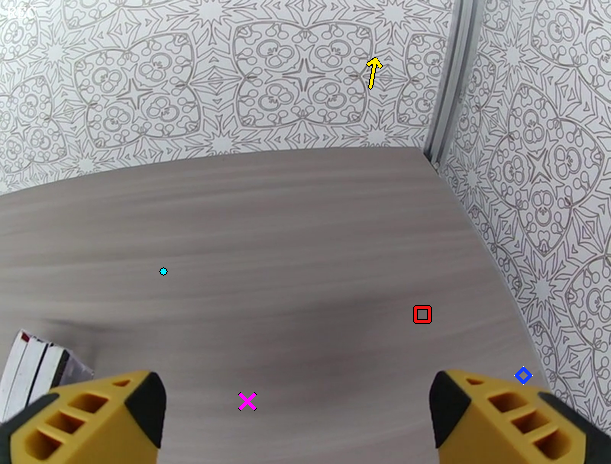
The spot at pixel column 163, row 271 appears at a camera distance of thirty-one centimetres.
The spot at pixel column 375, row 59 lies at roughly forty centimetres from the camera.
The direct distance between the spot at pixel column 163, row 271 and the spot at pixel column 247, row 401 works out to sixteen centimetres.
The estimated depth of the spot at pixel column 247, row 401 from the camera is twenty-two centimetres.
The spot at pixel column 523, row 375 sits twenty-three centimetres from the camera.
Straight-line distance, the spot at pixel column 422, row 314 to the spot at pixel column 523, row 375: thirteen centimetres.
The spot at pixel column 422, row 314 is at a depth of twenty-eight centimetres.
